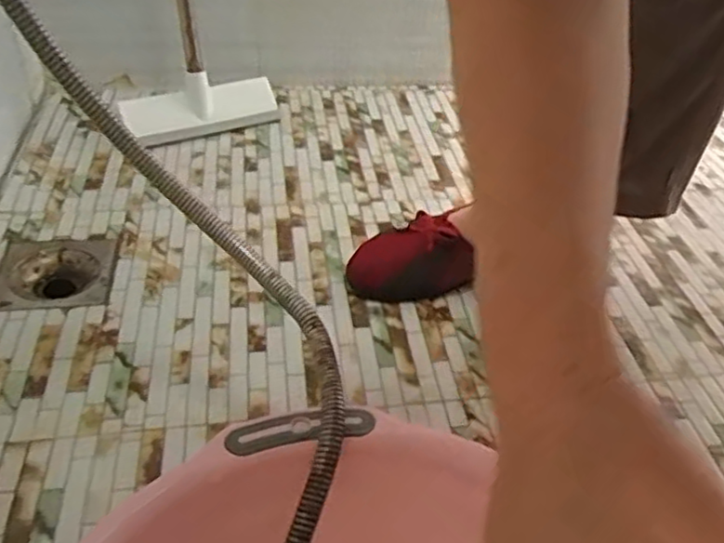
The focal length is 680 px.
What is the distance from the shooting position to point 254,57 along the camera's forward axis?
970mm

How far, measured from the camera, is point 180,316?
63.3cm

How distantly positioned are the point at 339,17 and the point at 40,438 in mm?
729

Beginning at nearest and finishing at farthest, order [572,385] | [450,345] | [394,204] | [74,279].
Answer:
1. [572,385]
2. [450,345]
3. [74,279]
4. [394,204]

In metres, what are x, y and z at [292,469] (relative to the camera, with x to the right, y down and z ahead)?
(-0.040, 0.115, 0.397)

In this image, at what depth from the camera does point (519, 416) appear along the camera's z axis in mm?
199

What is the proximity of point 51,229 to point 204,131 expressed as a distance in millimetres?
240

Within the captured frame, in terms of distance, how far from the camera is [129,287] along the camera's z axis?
66.4 cm

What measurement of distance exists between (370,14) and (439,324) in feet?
1.950

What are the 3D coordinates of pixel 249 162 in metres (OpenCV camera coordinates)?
(-0.138, -0.135, 0.848)

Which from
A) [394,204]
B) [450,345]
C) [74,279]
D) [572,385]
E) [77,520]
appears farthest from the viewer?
[394,204]

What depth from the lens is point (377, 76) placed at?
104.8 centimetres

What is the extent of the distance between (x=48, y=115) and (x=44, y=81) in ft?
0.168

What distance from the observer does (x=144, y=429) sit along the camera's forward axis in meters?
0.540

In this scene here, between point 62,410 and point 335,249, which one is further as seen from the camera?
point 335,249

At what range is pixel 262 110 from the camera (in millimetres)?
934

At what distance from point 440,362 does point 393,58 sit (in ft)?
2.000

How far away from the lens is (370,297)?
2.186ft

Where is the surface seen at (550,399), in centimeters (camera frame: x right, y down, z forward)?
(5.4, 3.7, 19.2)

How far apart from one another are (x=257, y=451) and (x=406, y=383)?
0.703 feet

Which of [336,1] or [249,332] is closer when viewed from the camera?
[249,332]

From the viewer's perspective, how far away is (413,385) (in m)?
0.579

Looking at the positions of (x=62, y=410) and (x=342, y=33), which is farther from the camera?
(x=342, y=33)
